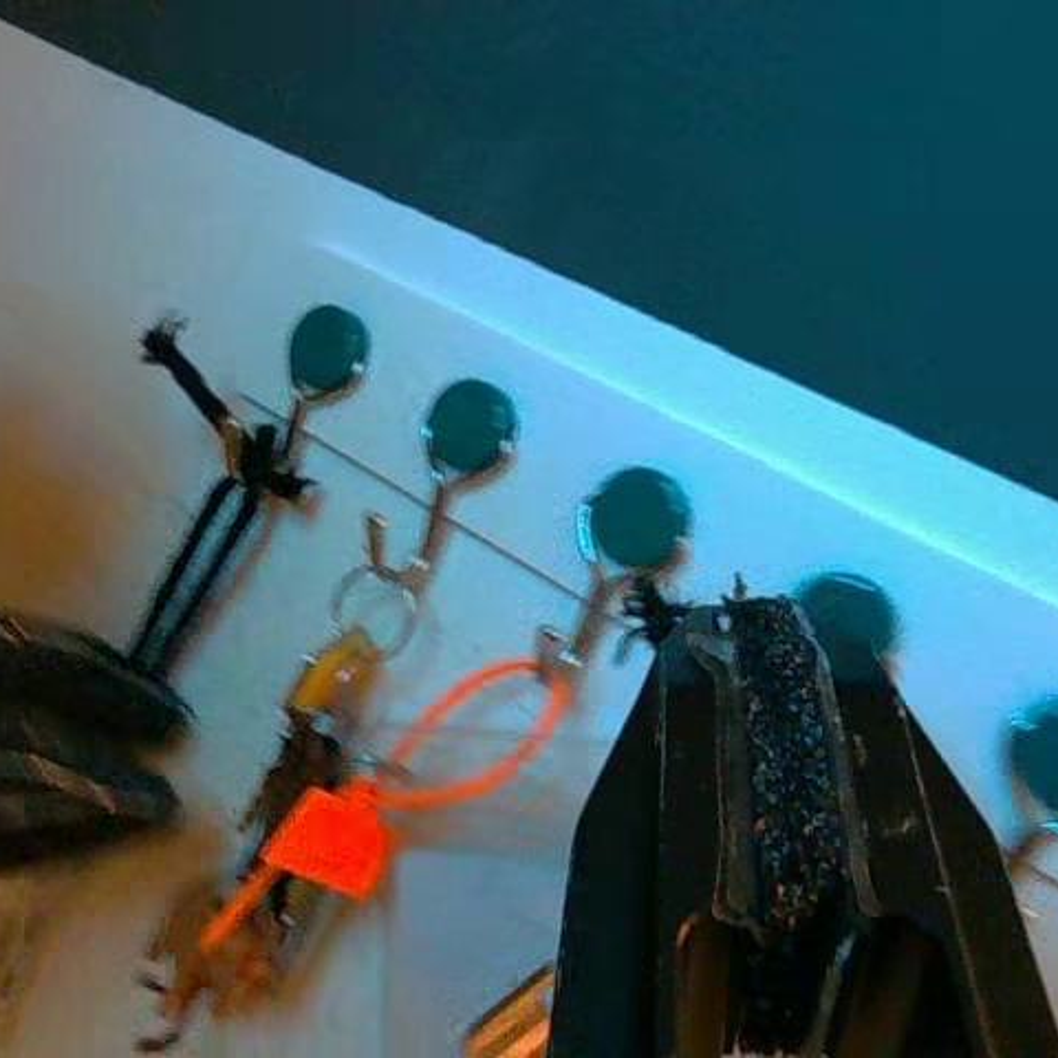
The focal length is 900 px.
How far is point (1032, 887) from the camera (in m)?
0.144
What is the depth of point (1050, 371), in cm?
16.3
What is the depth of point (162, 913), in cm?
19.0
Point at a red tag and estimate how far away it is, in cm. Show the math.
Position in the image: (333, 838)
Edges: (292, 816), (386, 853)
Apparent size = sqrt((386 - 292)^2 + (853 - 816)^2) = 101 px
Actual size: about 1.9 cm
Depth = focal length * actual size / apparent size = 900 * 1.9 / 101 = 16.9 cm
